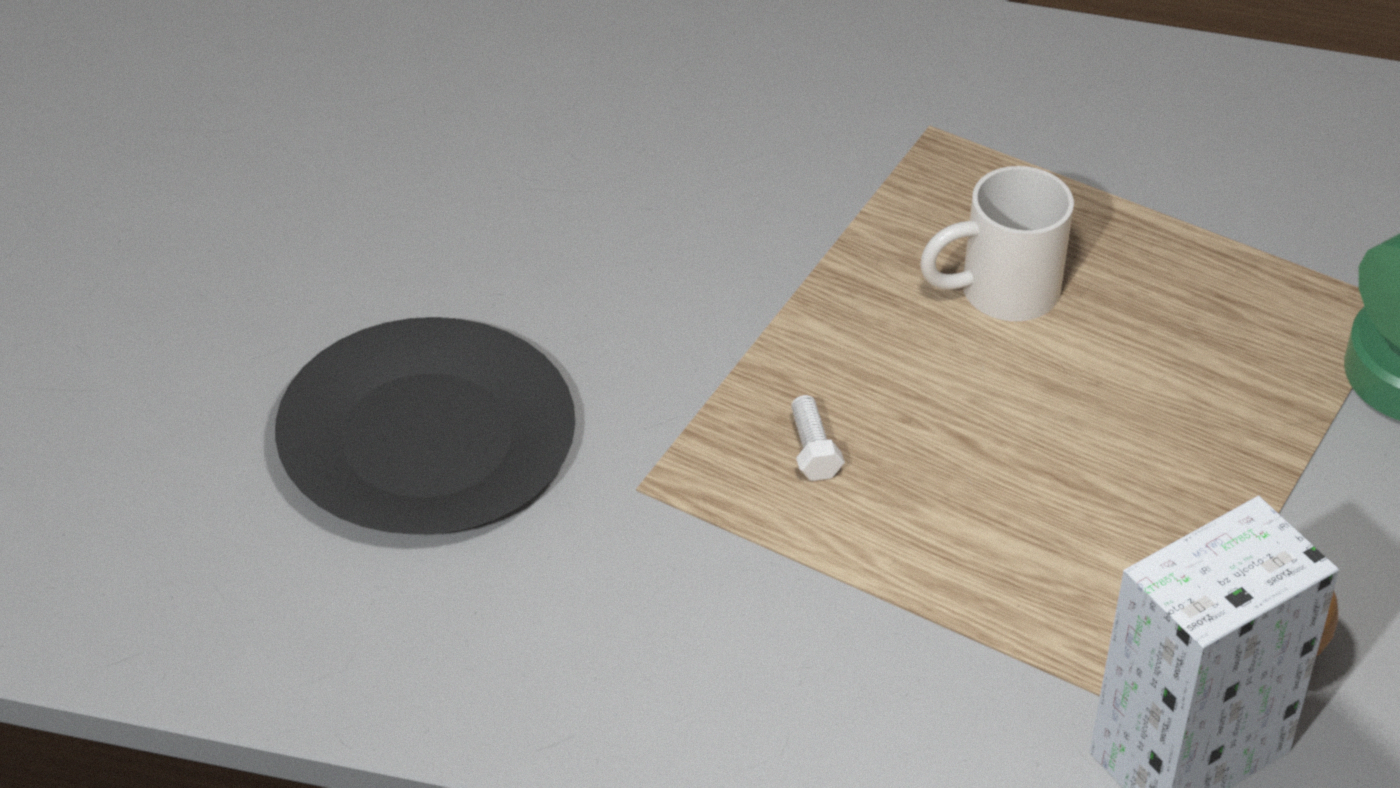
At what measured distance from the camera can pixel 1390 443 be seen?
5.934 feet

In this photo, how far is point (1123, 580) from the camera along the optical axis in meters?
1.523

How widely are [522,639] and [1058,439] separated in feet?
1.221

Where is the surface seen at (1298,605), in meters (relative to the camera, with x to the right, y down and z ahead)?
(0.320, 0.113, 1.518)

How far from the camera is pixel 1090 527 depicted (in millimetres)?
1752

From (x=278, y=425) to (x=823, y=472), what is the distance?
34.3 cm

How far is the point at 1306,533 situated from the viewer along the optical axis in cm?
175.4

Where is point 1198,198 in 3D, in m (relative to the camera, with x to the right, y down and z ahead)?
(0.346, -0.136, 1.968)

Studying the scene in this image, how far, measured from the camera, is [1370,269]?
5.836 feet

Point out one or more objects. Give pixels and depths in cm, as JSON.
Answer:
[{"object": "box", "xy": [1212, 653], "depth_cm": 149.3}, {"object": "mug", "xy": [1009, 244], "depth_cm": 183.0}]

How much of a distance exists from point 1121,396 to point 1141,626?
33.0 cm

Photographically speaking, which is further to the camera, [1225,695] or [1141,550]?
[1141,550]

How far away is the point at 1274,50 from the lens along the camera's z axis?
82.00 inches

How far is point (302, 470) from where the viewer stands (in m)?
1.759

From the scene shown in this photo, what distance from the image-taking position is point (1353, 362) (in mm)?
1825

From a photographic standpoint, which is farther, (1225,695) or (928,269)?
(928,269)

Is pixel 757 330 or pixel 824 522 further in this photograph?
pixel 757 330

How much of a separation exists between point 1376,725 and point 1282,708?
9.1 centimetres
